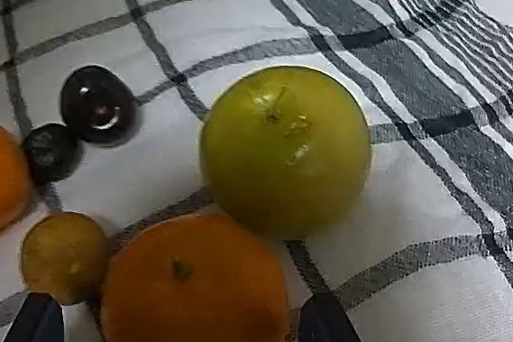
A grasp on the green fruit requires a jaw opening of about 5cm.
